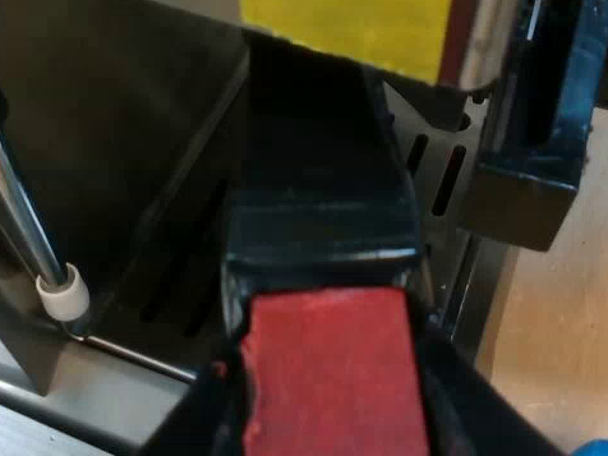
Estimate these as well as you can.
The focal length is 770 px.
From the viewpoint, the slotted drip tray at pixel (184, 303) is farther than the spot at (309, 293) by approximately 17cm.
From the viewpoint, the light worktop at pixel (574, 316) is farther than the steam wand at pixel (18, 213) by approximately 13cm.
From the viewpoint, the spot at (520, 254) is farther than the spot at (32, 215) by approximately 15cm.
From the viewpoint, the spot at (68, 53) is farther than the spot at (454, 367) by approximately 10cm.
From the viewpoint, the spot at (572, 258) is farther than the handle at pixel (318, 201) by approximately 24cm.
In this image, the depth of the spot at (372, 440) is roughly 8cm.
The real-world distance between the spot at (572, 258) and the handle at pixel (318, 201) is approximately 27cm.
